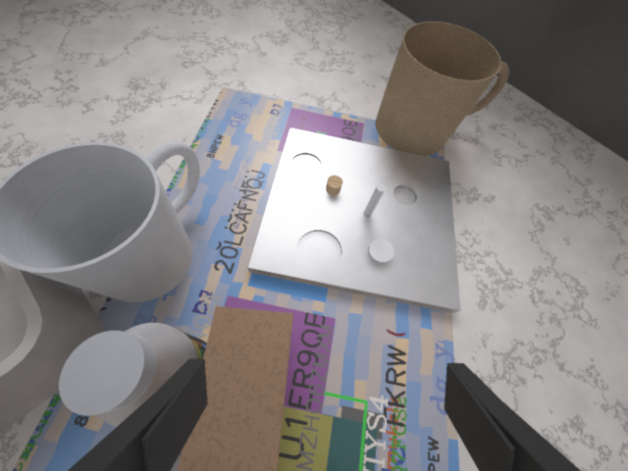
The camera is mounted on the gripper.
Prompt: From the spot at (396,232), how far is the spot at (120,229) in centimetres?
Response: roughly 25.6 centimeters

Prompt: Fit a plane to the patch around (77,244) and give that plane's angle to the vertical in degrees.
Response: roughly 4 degrees

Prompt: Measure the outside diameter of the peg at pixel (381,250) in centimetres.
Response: roughly 2.3 centimeters

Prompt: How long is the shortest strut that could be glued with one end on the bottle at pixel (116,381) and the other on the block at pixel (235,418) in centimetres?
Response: roughly 0.5 centimeters

